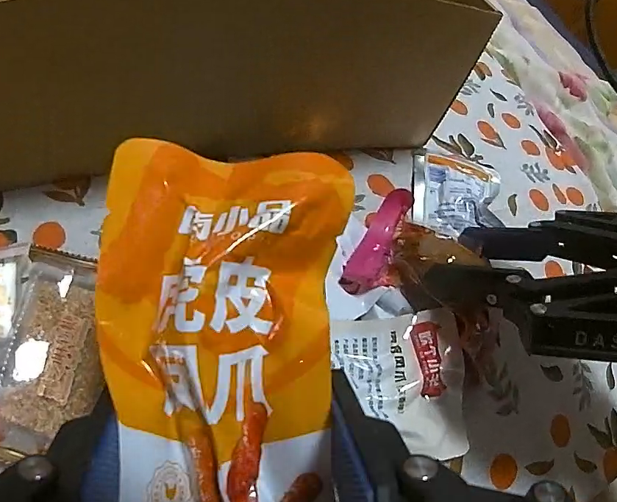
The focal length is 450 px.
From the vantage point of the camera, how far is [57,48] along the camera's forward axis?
155mm

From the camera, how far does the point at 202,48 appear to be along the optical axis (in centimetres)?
18.7

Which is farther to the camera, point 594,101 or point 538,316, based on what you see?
point 594,101

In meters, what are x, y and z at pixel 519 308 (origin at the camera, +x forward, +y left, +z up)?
(0.176, -0.090, -0.023)

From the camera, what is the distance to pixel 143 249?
10.7 centimetres

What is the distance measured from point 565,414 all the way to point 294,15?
279 mm

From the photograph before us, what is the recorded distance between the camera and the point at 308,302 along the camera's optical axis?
0.116 metres

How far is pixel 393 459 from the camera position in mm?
84

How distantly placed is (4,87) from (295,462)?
0.190 m

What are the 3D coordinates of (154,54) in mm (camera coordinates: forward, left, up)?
(179, 65, 88)

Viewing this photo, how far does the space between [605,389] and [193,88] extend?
0.334 metres

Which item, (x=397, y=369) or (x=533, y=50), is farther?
(x=533, y=50)

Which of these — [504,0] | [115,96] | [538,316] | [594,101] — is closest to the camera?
[538,316]

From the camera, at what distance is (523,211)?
331mm

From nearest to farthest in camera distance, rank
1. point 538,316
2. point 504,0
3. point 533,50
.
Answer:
point 538,316 → point 533,50 → point 504,0

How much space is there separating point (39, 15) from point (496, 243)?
25.7 cm

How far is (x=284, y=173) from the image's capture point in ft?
0.400

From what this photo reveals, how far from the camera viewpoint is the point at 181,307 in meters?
0.105

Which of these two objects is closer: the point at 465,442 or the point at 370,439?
the point at 370,439

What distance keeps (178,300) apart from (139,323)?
1.1cm

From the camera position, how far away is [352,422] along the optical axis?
0.316 feet

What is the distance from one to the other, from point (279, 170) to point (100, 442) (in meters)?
0.082

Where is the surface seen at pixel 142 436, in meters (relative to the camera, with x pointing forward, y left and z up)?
(0.093, 0.037, -0.043)
